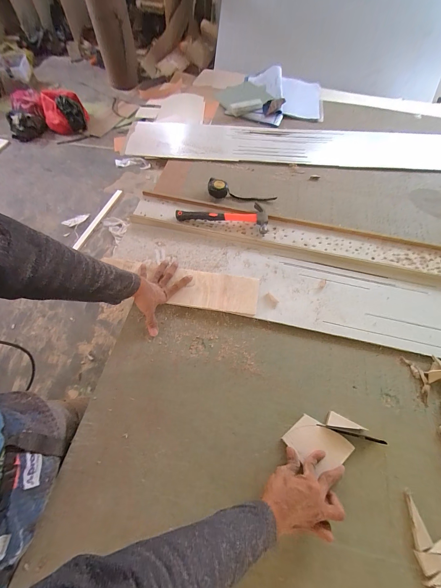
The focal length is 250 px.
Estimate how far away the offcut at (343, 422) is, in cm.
51.3
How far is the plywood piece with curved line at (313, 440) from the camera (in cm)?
48.2
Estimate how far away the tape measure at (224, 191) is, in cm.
79.8
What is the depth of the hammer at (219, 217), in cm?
73.9
